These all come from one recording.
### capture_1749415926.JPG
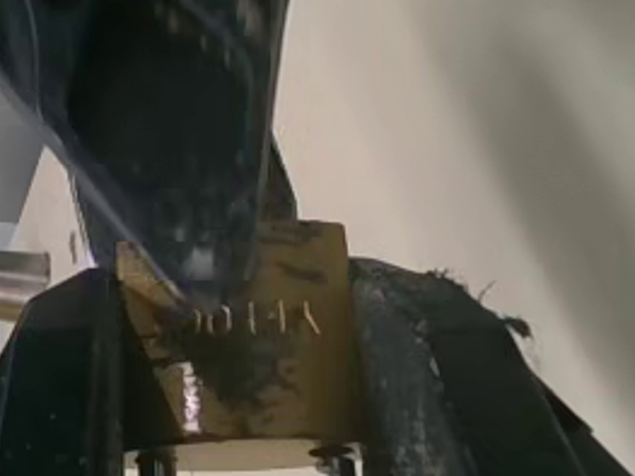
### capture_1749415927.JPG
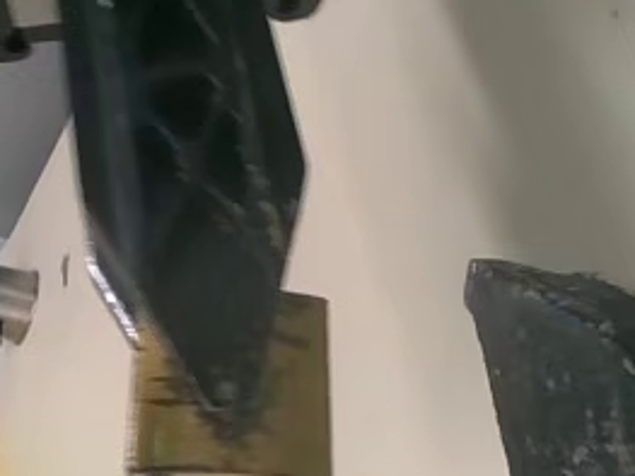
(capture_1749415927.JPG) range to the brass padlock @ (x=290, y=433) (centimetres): 12.4
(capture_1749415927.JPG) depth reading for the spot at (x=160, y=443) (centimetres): 11.6
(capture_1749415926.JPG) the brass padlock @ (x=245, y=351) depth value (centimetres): 9.0
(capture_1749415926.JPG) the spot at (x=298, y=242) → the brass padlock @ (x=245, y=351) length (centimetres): 1.3
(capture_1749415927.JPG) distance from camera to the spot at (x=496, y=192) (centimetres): 24.2
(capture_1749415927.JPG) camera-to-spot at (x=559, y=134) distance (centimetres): 22.7
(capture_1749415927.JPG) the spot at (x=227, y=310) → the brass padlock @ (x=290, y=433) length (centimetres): 2.2
